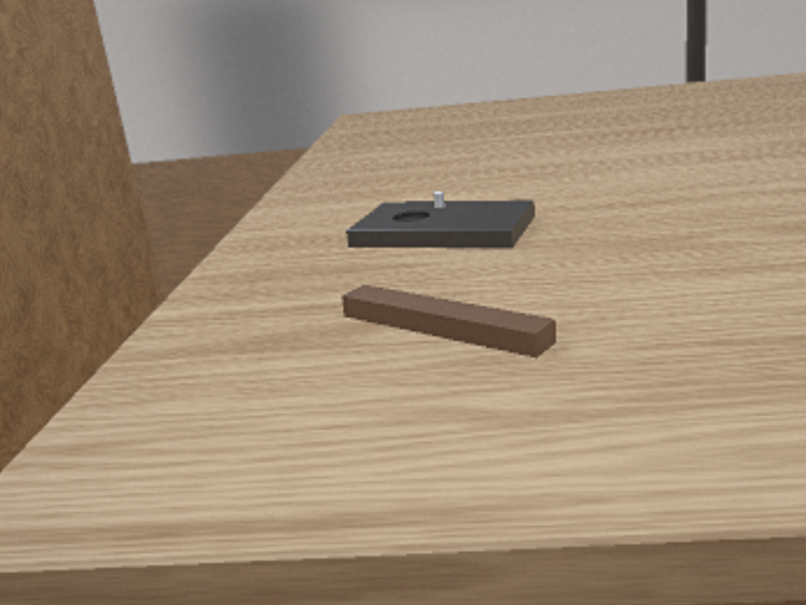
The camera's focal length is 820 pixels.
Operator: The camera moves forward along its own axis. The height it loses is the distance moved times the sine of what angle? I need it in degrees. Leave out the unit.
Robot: 21
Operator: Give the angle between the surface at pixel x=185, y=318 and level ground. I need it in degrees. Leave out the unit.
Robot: 0
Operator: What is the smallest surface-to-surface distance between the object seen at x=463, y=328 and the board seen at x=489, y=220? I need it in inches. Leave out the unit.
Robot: 4.1
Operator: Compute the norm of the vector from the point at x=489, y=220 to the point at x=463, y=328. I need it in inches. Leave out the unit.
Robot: 6.9
